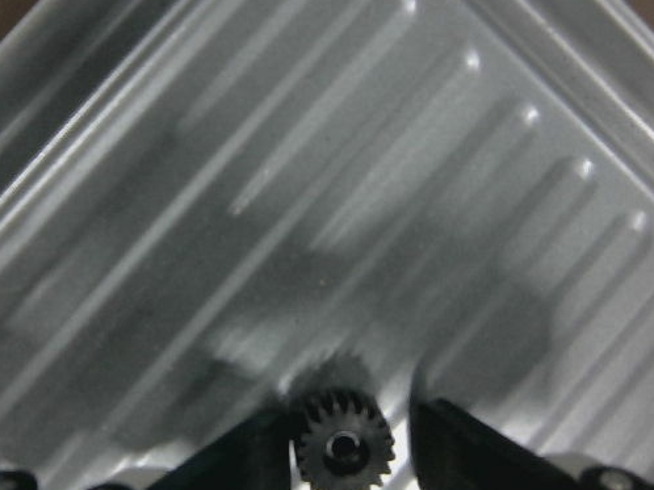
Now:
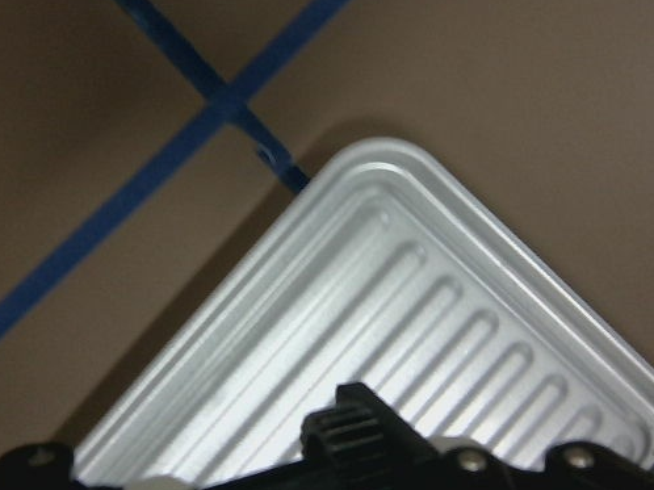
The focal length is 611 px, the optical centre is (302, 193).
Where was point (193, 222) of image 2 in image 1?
out of view
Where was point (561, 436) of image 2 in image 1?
[642, 316]
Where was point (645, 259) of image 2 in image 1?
out of view
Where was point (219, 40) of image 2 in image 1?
out of view
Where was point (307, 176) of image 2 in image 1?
out of view
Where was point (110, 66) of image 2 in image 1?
out of view
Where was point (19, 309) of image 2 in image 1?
out of view
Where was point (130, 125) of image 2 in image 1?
out of view
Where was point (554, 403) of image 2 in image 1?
[631, 261]
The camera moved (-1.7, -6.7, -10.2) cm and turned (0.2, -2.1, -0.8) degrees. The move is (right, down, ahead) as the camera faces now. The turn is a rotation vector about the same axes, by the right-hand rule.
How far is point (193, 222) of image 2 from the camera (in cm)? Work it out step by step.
Same point in image 1: out of view, so can't triangulate
Estimated depth ≈ 23.3 cm
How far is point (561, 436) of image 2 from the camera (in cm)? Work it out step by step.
Same point in image 1: (642, 316)
Lens distortion: small
With the camera's turn undone = (642, 316) rotated by (-0.2, 2.1, 0.8) degrees = (670, 326)
Parallax in y = 326 − 436 = -110 px
Pixels from centre = 326 − 193 = 133 px
Depth = (focal length × move down − pixels from centre × move ahead) ÷ parallax = (611 × (-6.7) − 133 × (-10.2)) ÷ (-110) = (-4093.7 − (-1356.6)) ÷ (-110) = -2737.1 ÷ (-110) = 24.9 cm
